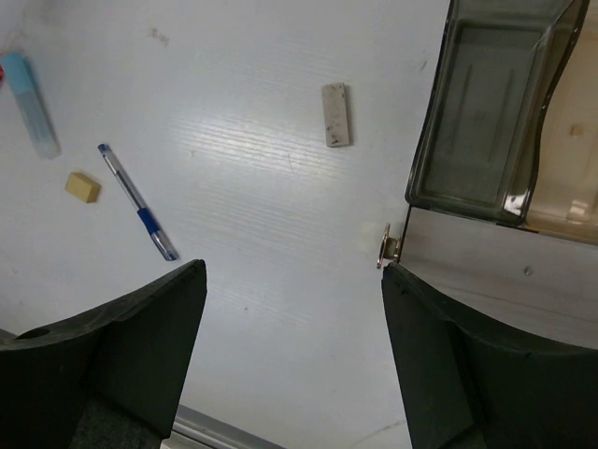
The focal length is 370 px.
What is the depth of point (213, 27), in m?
0.35
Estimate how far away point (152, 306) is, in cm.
10.0
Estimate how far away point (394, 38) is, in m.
0.31
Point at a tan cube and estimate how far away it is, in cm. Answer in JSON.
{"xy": [84, 187], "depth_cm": 39.8}
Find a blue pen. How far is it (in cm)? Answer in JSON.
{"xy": [156, 234], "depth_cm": 38.8}
